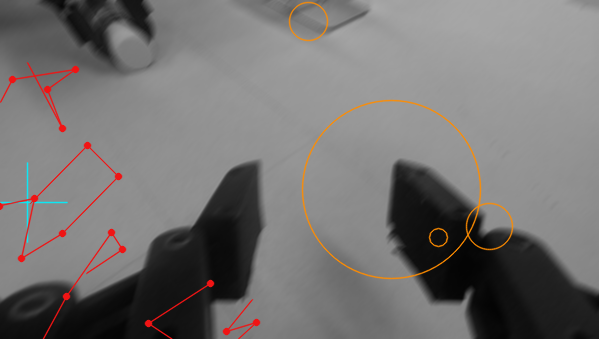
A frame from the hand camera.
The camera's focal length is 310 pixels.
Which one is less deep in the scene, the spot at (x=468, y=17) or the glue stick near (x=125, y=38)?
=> The glue stick near (x=125, y=38).
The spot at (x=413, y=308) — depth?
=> Approximately 12.5 cm.
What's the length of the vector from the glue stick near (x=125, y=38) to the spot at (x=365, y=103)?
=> Approximately 16.7 cm.
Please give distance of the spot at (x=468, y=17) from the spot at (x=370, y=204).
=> Approximately 22.4 cm.
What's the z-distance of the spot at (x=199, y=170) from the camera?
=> Approximately 16.8 cm.
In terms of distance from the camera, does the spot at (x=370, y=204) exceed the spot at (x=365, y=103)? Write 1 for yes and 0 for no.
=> 0
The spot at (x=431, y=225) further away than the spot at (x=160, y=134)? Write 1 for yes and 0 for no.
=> 0
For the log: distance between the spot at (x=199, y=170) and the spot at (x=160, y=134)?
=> Approximately 4.0 cm.
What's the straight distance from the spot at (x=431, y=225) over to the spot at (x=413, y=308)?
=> Approximately 6.7 cm.
